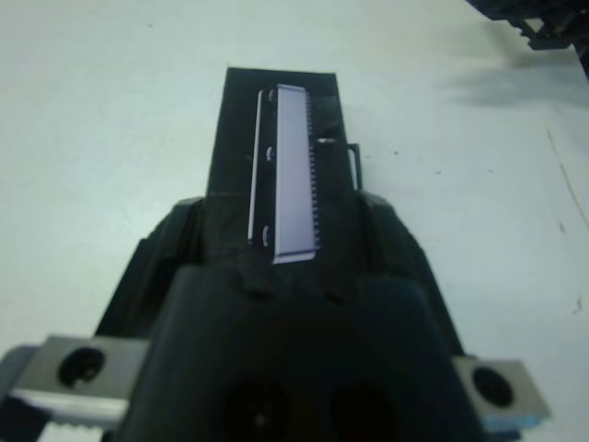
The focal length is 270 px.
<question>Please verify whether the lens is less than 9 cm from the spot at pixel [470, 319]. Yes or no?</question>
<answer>No</answer>
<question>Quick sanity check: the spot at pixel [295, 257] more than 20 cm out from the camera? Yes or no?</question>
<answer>No</answer>
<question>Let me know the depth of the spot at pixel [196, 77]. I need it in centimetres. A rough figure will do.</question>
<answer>About 22 cm</answer>
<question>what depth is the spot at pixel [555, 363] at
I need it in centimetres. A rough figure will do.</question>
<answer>About 15 cm</answer>
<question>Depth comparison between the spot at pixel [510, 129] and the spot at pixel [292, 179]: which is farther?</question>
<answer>The spot at pixel [510, 129]</answer>
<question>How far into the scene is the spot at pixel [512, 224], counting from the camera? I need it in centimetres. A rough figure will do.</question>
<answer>About 18 cm</answer>
